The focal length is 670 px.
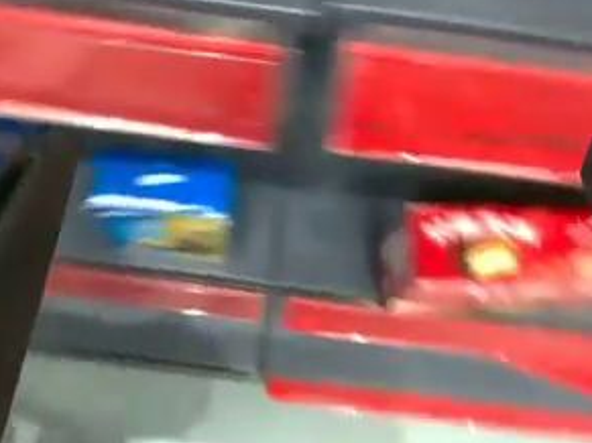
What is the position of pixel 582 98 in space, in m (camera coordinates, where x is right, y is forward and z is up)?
(0.082, 0.188, 0.035)

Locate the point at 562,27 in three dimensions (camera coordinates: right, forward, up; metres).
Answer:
(0.077, 0.187, 0.056)

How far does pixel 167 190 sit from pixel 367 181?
0.641 ft

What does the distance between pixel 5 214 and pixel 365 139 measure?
12.8 cm

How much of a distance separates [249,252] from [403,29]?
37.7 centimetres

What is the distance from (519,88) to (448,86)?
0.020 meters

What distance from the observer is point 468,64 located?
0.185m

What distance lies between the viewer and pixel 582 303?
515 millimetres

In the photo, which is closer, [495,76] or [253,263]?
[495,76]

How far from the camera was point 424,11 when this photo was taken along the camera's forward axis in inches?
7.34

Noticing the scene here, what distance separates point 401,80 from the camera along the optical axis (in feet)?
0.621

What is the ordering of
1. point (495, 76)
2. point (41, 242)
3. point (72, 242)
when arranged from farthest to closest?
point (72, 242) → point (495, 76) → point (41, 242)

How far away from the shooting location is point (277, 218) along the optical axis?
55.8cm

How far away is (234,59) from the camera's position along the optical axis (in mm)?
188

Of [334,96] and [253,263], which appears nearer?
[334,96]

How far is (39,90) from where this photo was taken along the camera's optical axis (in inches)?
7.93

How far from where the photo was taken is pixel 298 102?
20.7 cm

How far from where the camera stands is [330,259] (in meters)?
0.550

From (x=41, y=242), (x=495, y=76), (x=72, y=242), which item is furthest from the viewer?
(x=72, y=242)

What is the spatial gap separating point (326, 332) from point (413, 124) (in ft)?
1.295

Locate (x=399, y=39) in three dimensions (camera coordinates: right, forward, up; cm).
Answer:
(3.0, 18.6, 5.2)

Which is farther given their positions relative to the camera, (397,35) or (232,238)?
(232,238)

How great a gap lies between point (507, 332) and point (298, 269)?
180mm
